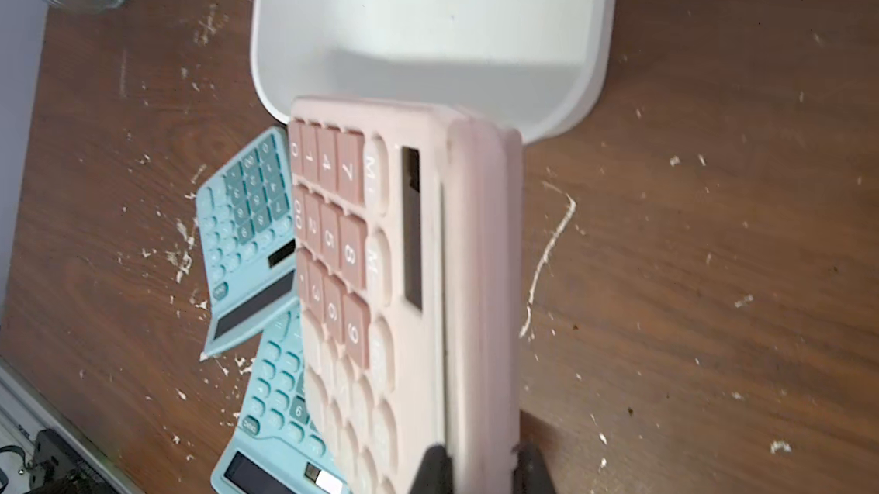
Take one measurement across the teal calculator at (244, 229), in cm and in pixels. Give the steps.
Actual size ≈ 14.4 cm
Endpoints: (242, 149), (249, 337)
Size in pixels = sqrt((249 - 242)^2 + (337 - 149)^2) = 188 px
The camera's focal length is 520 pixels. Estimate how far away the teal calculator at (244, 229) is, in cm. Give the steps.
Distance from the camera = focal length * actual size / size in pixels = 520 * 14.4 / 188 = 39.8 cm
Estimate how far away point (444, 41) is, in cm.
35.5
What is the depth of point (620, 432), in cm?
30.7
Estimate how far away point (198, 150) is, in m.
0.49
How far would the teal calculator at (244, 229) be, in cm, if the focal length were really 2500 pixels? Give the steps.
Distance from the camera = focal length * actual size / size in pixels = 2500 * 14.4 / 188 = 191.5 cm
